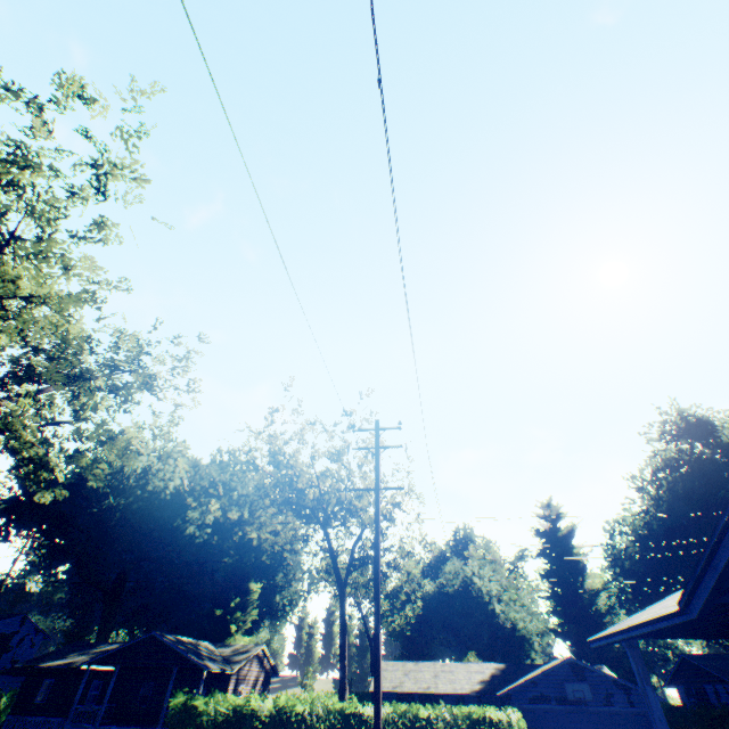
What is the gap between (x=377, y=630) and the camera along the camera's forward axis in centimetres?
1068

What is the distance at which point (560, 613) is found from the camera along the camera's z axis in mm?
42625

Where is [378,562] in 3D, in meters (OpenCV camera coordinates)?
(0.46, 6.44, 11.88)

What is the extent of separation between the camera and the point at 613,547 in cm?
4353

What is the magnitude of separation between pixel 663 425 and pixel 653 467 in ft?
19.1

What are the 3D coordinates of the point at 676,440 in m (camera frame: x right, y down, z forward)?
(38.62, 9.39, 45.19)

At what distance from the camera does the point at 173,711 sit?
21.6 metres

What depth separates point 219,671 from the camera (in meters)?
32.1

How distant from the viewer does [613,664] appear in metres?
39.5

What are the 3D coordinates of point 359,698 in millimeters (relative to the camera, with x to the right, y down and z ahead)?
(-725, 47264, 51531)

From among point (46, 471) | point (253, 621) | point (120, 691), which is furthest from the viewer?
point (253, 621)

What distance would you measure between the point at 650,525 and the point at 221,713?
44.2m

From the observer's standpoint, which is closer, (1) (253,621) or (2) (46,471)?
(2) (46,471)

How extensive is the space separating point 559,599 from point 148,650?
146 ft

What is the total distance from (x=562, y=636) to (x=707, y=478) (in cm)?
2458

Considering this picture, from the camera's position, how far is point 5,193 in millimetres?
13008

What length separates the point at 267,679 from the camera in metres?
38.3

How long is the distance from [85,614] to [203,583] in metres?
25.4

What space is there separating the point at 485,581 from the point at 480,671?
33251 mm

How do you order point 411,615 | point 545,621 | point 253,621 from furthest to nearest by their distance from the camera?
1. point 253,621
2. point 545,621
3. point 411,615

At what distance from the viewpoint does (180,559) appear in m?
49.3

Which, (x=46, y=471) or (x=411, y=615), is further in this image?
(x=411, y=615)

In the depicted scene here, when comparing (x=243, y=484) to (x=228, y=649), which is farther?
(x=243, y=484)
